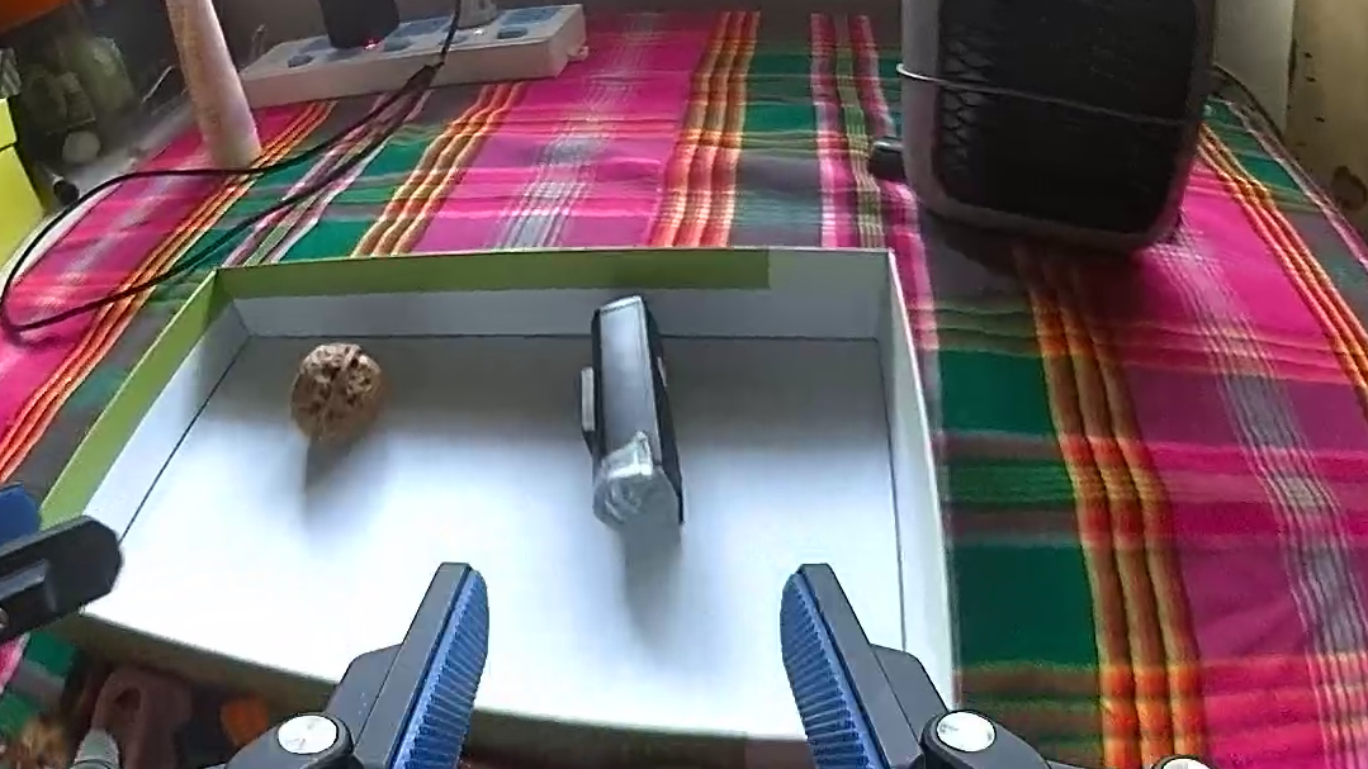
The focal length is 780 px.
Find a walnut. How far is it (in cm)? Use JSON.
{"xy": [340, 387], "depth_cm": 22.6}
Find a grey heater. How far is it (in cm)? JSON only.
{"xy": [1059, 20], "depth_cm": 21.1}
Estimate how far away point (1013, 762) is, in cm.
7.0
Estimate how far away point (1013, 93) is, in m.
0.231
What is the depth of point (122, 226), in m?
0.393
